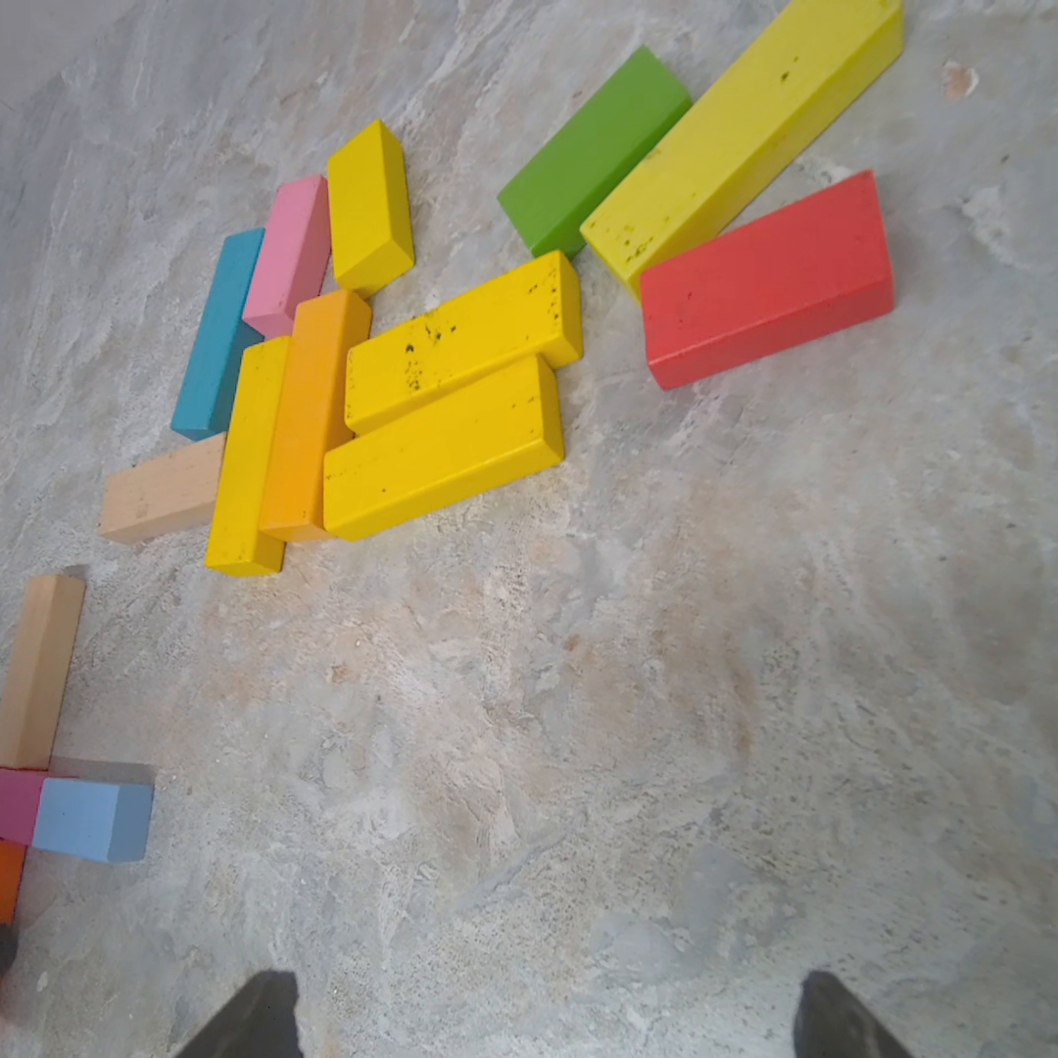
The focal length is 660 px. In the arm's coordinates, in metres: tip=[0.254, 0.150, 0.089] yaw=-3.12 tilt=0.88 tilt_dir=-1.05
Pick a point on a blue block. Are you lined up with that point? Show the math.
Blue block: at (204, 409)
Where the gripper would land if it went straight down: (704, 931)
Gap right in the image ~ -0.206 m
Gap up in the image ~ 0.187 m
Image right, in the arm's axes = (cos(yaw), sin(yaw)) = (cos(-3.12), sin(-3.12)) = (-1.000, -0.022)
Image up, in the arm's axes = (-sin(yaw), cos(yaw)) = (0.022, -1.000)
Move = gap right * image right + gap up * image up = -0.206 * (-1.000, -0.022) + 0.187 * (0.022, -1.000) = (0.210, -0.182) m
Target = tip + move = (0.254, 0.150) + (0.210, -0.182) = (0.464, -0.032) m
Length of the move = sqrt(0.210**2 + (-0.182)**2) = 0.278 m
Lined up (within 0.02 m)? 0.278 >= 0.02, so no
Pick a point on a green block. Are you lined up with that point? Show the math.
Green block: at (608, 136)
Where the gripper would land if it went straight down: (704, 931)
Gap right in the image ~ -0.009 m
Gap up in the image ~ 0.217 m
Image right, in the arm's axes = (cos(yaw), sin(yaw)) = (cos(-3.12), sin(-3.12)) = (-1.000, -0.022)
Image up, in the arm's axes = (-sin(yaw), cos(yaw)) = (0.022, -1.000)
Move = gap right * image right + gap up * image up = -0.009 * (-1.000, -0.022) + 0.217 * (0.022, -1.000) = (0.014, -0.217) m
Target = tip + move = (0.254, 0.150) + (0.014, -0.217) = (0.268, -0.067) m
Length of the move = sqrt(0.014**2 + (-0.217)**2) = 0.217 m
Lined up (within 0.02 m)? 0.217 >= 0.02, so no
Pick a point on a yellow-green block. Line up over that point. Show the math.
Yellow-green block: at (824, 46)
Where the gripper would land if it went straight down: (704, 931)
Gap right in the image ~ 0.053 m
Gap up in the image ~ 0.210 m
Image right, in the arm's axes = (cos(yaw), sin(yaw)) = (cos(-3.12), sin(-3.12)) = (-1.000, -0.022)
Image up, in the arm's axes = (-sin(yaw), cos(yaw)) = (0.022, -1.000)
Move = gap right * image right + gap up * image up = 0.053 * (-1.000, -0.022) + 0.210 * (0.022, -1.000) = (-0.048, -0.211) m
Target = tip + move = (0.254, 0.150) + (-0.048, -0.211) = (0.206, -0.061) m
Length of the move = sqrt((-0.048)**2 + (-0.211)**2) = 0.216 m
Lined up before moving (within 0.02 m)? 0.216 >= 0.02, so no
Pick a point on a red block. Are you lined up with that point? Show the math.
Red block: at (785, 279)
Where the gripper would land if it went straight down: (704, 931)
Gap right in the image ~ 0.036 m
Gap up in the image ~ 0.147 m
Image right, in the arm's axes = (cos(yaw), sin(yaw)) = (cos(-3.12), sin(-3.12)) = (-1.000, -0.022)
Image up, in the arm's axes = (-sin(yaw), cos(yaw)) = (0.022, -1.000)
Move = gap right * image right + gap up * image up = 0.036 * (-1.000, -0.022) + 0.147 * (0.022, -1.000) = (-0.033, -0.148) m
Target = tip + move = (0.254, 0.150) + (-0.033, -0.148) = (0.221, 0.002) m
Length of the move = sqrt((-0.033)**2 + (-0.148)**2) = 0.152 m
Lined up (within 0.02 m)? 0.152 >= 0.02, so no
